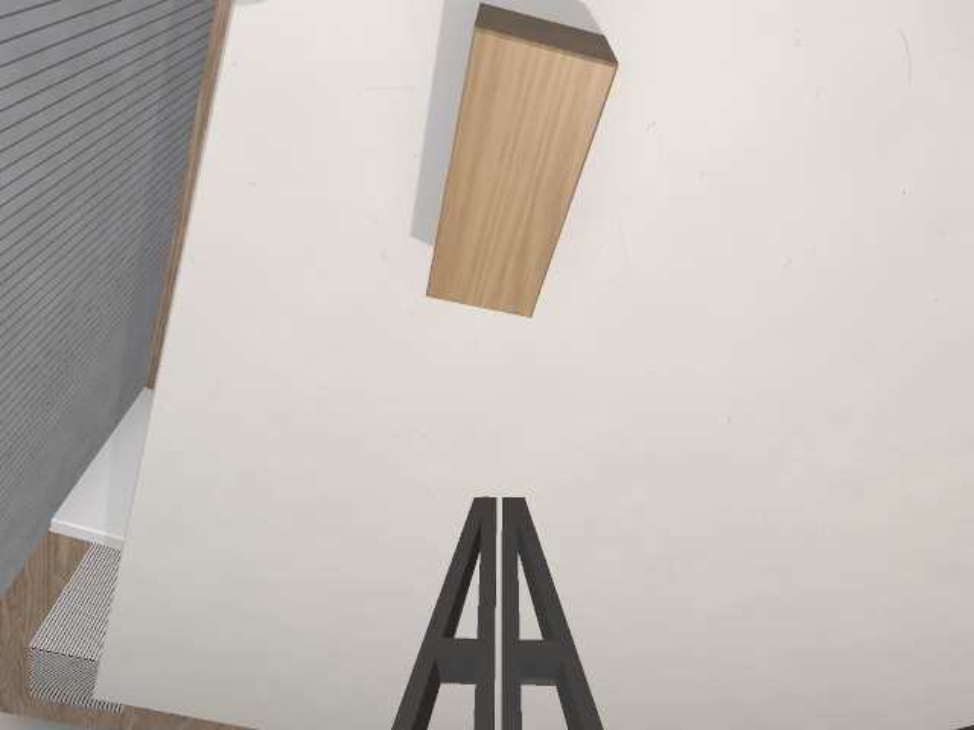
Looking down from my wrist, is the point at column 592, row 22 off to my left? (yes/no) no
Test item: indicate whether the point at column 218, row 359 is located left or right of the gripper. Hmm, left.
Tool tip moves 30 centimetres along its heading. Still short of the point at column 592, row 22 afterwards? (yes/no) no
